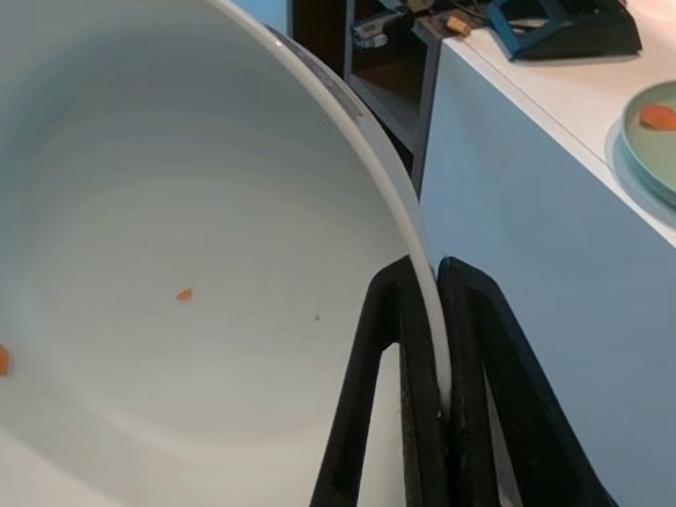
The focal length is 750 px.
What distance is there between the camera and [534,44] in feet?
2.38

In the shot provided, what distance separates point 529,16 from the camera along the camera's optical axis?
2.520 feet

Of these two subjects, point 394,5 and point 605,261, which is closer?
point 605,261

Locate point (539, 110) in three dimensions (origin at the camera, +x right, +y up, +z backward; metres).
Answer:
(0.184, 0.129, -0.684)

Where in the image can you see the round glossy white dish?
[12, 270]

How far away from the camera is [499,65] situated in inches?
28.90

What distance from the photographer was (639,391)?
2.126ft

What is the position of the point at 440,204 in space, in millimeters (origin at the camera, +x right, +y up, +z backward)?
(119, 55, -871)

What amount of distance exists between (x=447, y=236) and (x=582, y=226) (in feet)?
0.81

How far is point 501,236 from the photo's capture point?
77.3cm

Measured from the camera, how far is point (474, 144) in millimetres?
772

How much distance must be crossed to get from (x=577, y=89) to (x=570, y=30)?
0.06 meters

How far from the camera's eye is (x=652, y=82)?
2.369ft

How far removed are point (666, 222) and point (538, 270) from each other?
0.556 ft

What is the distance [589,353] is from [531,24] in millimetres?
331

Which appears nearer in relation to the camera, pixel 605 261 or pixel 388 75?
pixel 605 261

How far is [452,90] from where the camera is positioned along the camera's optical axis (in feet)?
2.55
